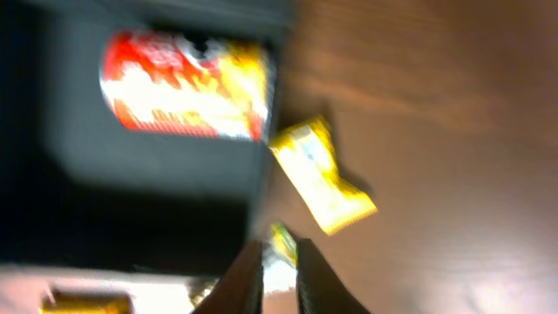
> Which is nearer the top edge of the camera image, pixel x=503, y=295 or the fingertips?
The fingertips are nearer the top of the camera image than pixel x=503, y=295.
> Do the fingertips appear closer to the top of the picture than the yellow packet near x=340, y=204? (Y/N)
N.
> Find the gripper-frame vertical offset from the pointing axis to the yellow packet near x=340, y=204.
You'd move 8.0 cm down.
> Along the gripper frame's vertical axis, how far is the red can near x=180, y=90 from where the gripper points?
Move 3.4 cm up.
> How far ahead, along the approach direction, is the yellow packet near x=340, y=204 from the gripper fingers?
Looks like 15.0 cm.
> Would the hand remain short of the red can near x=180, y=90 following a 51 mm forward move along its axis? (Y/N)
Y.
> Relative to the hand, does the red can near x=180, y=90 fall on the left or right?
Left, no doubt.
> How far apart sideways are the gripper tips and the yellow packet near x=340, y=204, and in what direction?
Should be 5.9 cm right.
